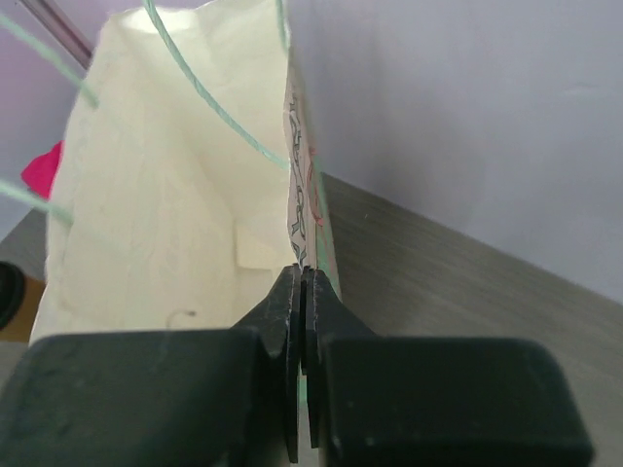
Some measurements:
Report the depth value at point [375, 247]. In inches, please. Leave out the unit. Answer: 16.4
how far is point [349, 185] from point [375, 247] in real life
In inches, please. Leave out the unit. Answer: 3.5
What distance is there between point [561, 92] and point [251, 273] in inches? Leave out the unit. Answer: 11.7
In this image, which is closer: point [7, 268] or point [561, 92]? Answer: point [561, 92]
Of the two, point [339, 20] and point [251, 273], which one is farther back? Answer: point [251, 273]
